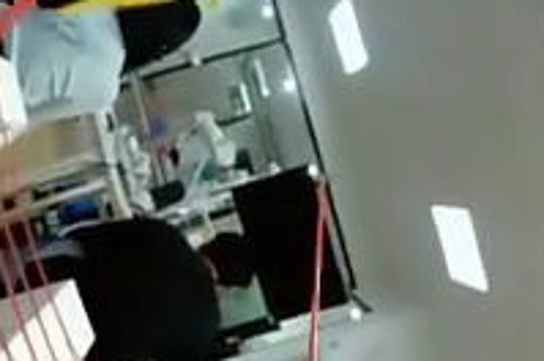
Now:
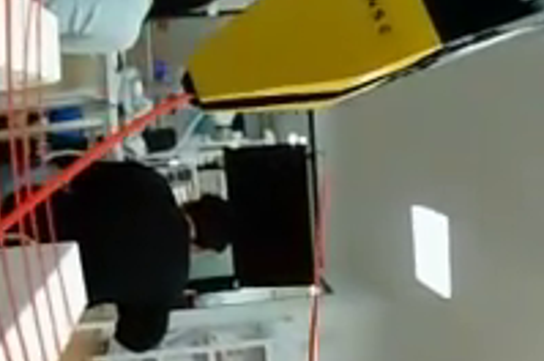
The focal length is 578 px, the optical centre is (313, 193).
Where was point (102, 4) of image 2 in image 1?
[76, 64]
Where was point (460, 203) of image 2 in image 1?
[476, 191]
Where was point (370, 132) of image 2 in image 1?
[371, 141]
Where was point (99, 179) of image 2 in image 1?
[110, 236]
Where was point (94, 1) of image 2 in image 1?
[67, 63]
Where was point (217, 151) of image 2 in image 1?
[226, 193]
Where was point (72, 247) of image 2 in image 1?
[67, 285]
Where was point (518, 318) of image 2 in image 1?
out of view
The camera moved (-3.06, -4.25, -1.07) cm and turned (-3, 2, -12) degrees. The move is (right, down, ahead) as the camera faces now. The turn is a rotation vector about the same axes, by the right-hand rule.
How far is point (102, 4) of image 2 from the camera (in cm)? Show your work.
Match in image 1: (76, 64)
Lens distortion: too large to triangulate
Estimated depth ≈ 125.3 cm
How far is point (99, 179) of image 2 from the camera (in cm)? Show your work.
Match in image 1: (110, 236)
Lens distortion: too large to triangulate
Estimated depth ≈ 147.9 cm
